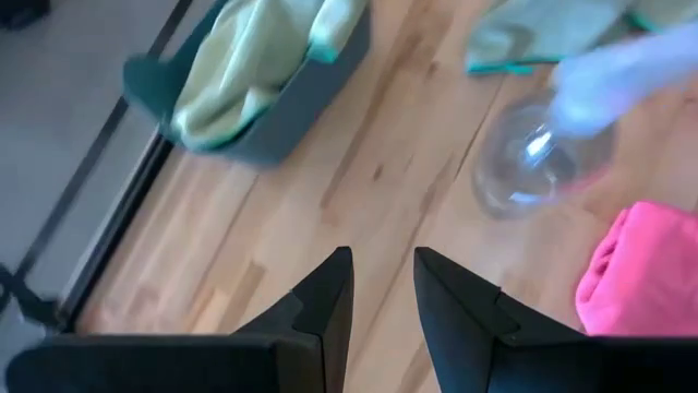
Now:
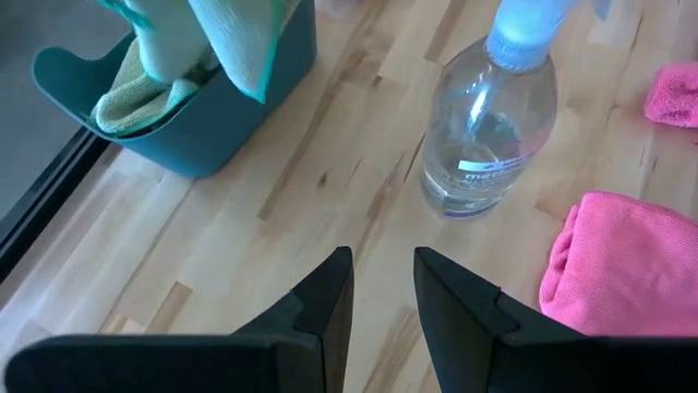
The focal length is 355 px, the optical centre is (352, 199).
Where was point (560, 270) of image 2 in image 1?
[599, 273]
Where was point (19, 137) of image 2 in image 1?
[83, 84]
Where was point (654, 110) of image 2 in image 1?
out of view
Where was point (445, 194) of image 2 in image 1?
[495, 204]
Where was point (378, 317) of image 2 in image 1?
hidden
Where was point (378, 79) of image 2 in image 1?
[434, 67]
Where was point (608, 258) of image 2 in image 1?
[648, 268]
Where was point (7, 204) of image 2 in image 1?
[83, 149]
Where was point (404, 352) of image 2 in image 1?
hidden
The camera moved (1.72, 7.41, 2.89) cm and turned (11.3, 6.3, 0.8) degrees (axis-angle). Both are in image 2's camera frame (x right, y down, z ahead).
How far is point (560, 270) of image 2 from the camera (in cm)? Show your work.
Same point in image 1: (599, 273)
Lens distortion: small
Corrected for the turn = (599, 273) rotated by (-11.3, -6.3, -0.8) degrees = (559, 339)
Disparity in y = 339 - 270 = 69 px
Pixels from centre = 339 - 199 = 140 px
Depth = (focal length * move down - pixels from centre * move ahead) / disparity = (355 * 7.41 - 140 * 2.89) / 69 = (2630.55 - 404.6) / 69 = 2225.95 / 69 = 32.3 cm
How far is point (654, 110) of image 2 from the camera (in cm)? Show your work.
Same point in image 1: out of view, so can't triangulate
Depth ≈ 36.7 cm
